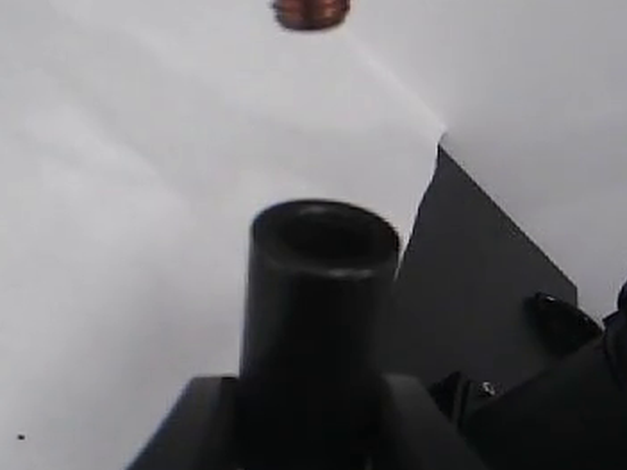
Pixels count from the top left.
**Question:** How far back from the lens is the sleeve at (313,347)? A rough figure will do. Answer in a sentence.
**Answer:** The sleeve at (313,347) has a depth from the camera of 0.10m.

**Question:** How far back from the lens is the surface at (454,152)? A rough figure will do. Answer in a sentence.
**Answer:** The surface at (454,152) has a depth from the camera of 0.67m.

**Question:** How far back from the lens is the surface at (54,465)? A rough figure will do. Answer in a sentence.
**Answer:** The surface at (54,465) has a depth from the camera of 0.28m.

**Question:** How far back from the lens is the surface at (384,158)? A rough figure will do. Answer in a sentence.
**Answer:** The surface at (384,158) has a depth from the camera of 0.60m.

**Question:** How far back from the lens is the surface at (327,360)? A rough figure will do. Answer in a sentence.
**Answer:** The surface at (327,360) has a depth from the camera of 0.10m.

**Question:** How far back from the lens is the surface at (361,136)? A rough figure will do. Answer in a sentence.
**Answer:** The surface at (361,136) has a depth from the camera of 0.59m.

